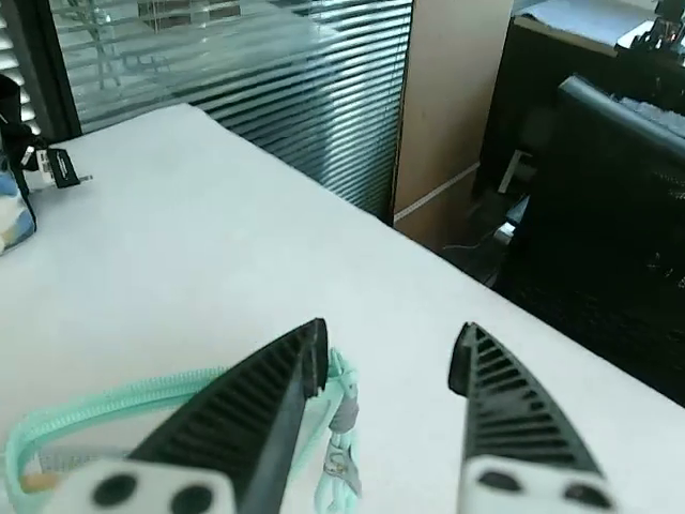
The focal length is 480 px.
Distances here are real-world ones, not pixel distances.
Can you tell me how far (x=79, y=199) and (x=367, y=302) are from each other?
33.1 centimetres

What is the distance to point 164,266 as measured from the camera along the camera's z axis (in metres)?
0.477

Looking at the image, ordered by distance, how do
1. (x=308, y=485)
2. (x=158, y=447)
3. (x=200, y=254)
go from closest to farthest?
(x=158, y=447), (x=308, y=485), (x=200, y=254)

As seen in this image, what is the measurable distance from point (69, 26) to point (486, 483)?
2.389 ft

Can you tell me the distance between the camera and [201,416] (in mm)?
94

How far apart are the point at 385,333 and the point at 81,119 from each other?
49.7 centimetres

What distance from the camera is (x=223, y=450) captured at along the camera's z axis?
0.086 metres

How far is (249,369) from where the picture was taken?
10.9 cm

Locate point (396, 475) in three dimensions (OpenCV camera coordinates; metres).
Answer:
(0.034, 0.166, 0.367)

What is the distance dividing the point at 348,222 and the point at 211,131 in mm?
243

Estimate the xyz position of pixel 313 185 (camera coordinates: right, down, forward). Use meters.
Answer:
(-0.049, -0.089, 0.603)

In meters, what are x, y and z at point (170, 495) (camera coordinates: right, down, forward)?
(-0.028, 0.036, 0.074)

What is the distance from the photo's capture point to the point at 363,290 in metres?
0.493

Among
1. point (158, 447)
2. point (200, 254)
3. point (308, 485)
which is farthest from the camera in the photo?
point (200, 254)

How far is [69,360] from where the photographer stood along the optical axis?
0.392 metres

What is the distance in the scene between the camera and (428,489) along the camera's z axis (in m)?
0.364

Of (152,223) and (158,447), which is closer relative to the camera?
(158,447)

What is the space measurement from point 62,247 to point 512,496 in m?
0.506

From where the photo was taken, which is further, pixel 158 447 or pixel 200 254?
pixel 200 254

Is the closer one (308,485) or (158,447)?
(158,447)

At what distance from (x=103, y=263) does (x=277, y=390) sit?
42.6cm

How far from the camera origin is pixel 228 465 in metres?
0.083

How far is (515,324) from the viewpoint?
49.1 centimetres
